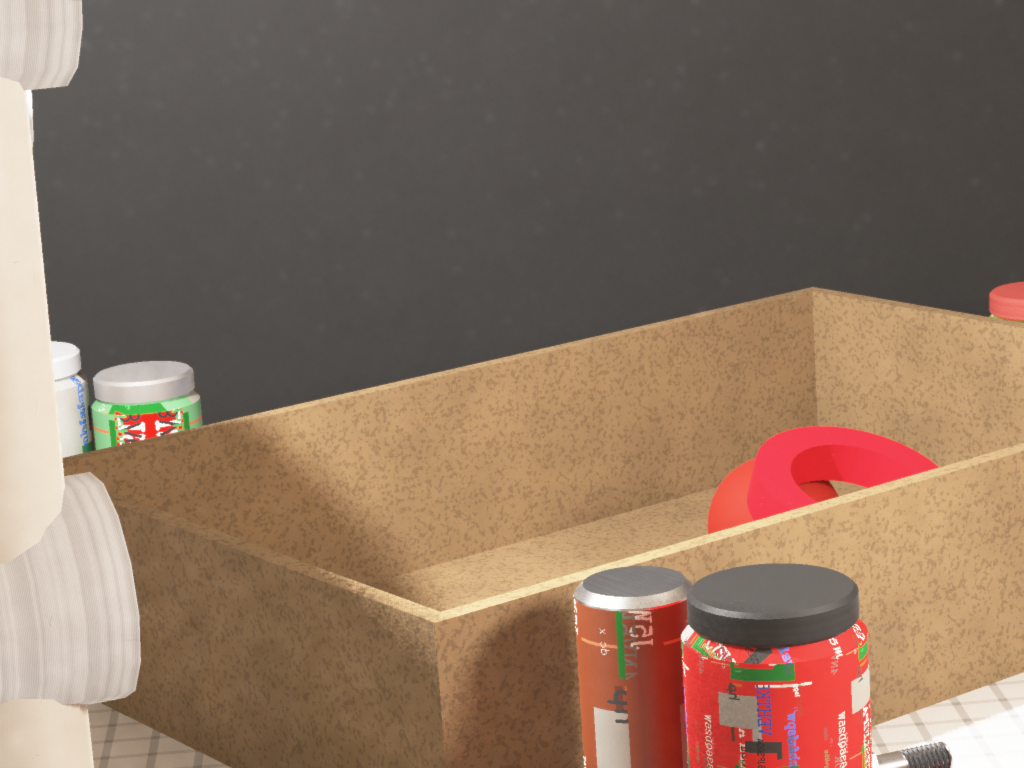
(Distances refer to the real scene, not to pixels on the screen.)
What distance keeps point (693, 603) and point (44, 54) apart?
1.138 ft

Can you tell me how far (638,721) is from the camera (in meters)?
1.182

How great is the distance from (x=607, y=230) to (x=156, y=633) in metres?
0.718

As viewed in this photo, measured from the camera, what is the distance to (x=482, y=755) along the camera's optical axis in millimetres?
1229

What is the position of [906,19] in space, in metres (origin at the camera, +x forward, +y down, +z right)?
(2.023, -0.269, 0.291)

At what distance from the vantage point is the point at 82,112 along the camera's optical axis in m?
1.999

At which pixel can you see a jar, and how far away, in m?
(776,670), 1.111 m

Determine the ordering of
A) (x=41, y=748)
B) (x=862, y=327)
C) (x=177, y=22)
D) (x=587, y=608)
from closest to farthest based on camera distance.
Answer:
(x=41, y=748) → (x=587, y=608) → (x=862, y=327) → (x=177, y=22)

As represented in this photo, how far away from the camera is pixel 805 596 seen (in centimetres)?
112.9

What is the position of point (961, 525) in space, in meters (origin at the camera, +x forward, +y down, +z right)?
(1.397, 0.072, 0.229)

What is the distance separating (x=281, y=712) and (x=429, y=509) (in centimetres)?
36.6

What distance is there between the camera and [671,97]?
2.024 metres

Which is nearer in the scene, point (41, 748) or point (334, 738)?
point (41, 748)

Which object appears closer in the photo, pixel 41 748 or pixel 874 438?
pixel 41 748

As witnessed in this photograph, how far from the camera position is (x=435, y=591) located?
163.6 cm

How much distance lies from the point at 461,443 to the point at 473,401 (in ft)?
0.088

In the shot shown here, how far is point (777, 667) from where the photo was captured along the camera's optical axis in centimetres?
111.1

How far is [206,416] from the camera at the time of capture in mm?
2056
